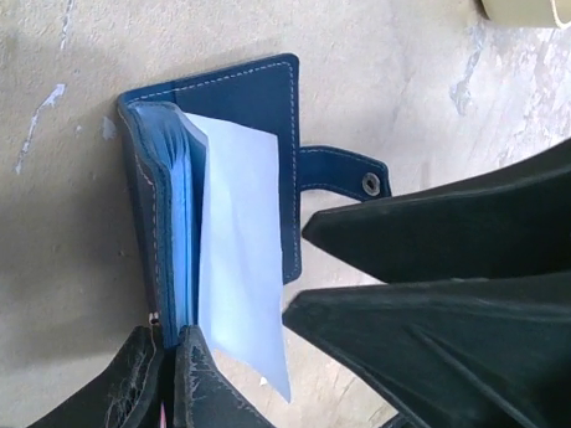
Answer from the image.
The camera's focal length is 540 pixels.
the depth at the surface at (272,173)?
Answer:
About 0.184 m.
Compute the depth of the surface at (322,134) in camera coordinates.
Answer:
About 0.266 m.
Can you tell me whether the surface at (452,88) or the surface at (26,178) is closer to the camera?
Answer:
The surface at (26,178).
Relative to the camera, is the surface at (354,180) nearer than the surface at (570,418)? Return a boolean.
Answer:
False
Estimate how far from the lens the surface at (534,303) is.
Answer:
About 0.143 m.
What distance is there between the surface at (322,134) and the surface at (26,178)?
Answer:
About 0.149 m.
